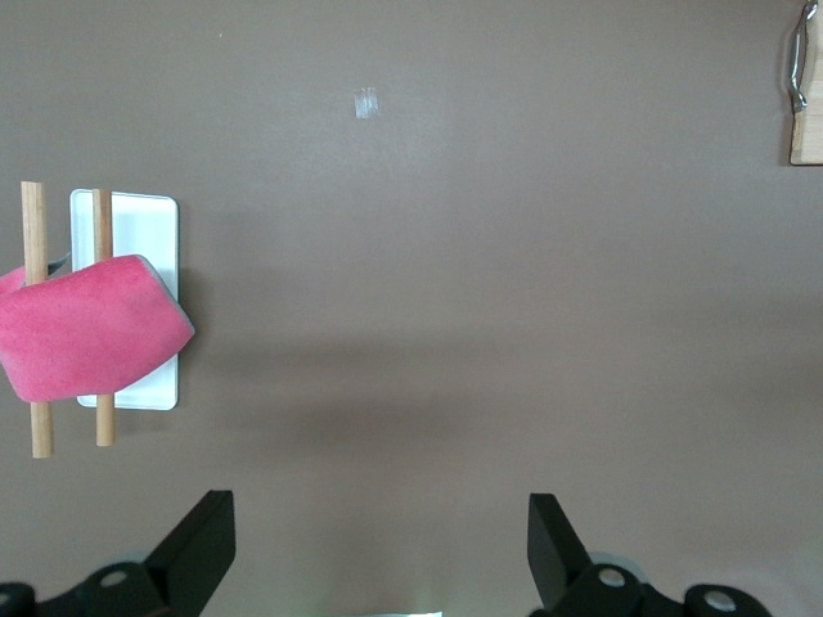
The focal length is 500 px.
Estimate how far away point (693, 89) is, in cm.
57.0
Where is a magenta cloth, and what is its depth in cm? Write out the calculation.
Position in the image: (90, 330)
Edges: (87, 267), (102, 392)
Span in pixels = √((102 − 87)² + (392 − 267)²) = 126 px
True span ≈ 11.5 cm
Distance from the camera = focal length × true span ÷ span in pixels = 500 × 11.5 ÷ 126 = 45.6 cm
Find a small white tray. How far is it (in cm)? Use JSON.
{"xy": [144, 219], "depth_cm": 53.3}
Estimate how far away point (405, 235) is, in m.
0.57
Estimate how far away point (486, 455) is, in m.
0.63
